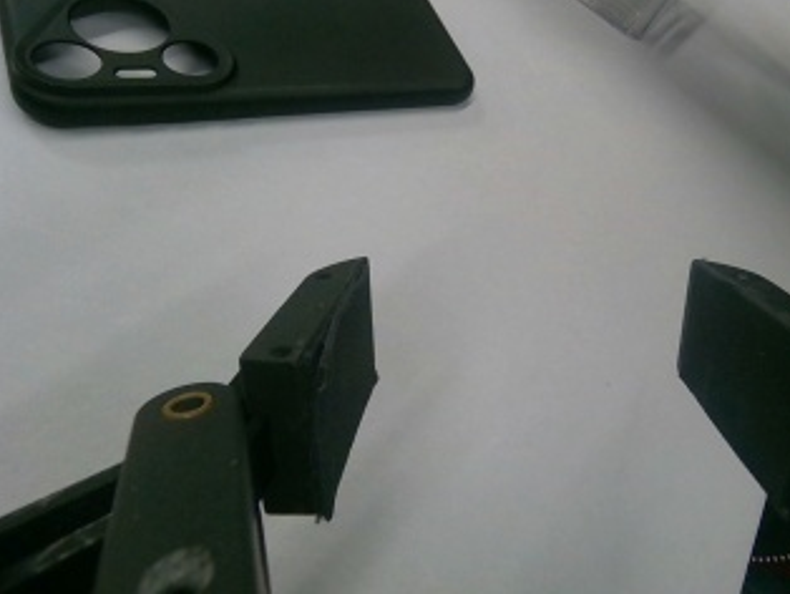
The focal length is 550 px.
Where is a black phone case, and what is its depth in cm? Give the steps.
Position in the image: (318, 49)
Edges: (6, 57), (461, 57)
Size in the image = 461 - 6 = 455 px
True size: about 16.1 cm
Distance from the camera = focal length * true size / size in the image = 550 * 16.1 / 455 = 19.5 cm
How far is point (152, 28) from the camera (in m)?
0.20
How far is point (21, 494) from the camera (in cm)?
12.2
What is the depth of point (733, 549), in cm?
17.7
